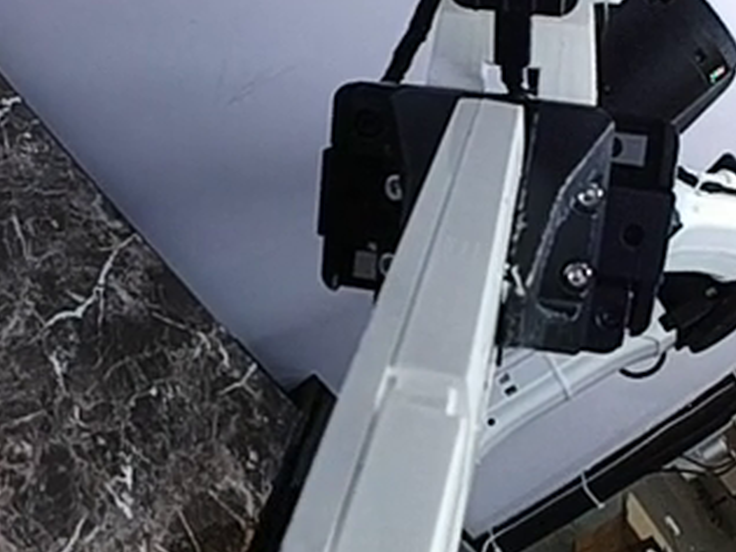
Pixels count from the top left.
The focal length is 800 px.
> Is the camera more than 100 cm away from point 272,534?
Nope
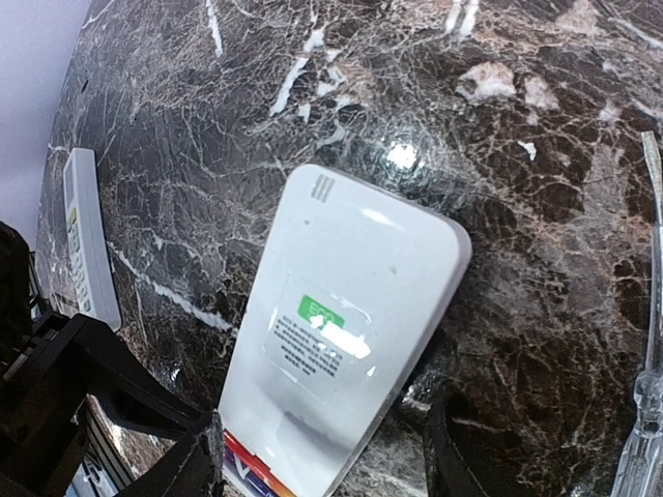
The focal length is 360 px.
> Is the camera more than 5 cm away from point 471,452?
Yep
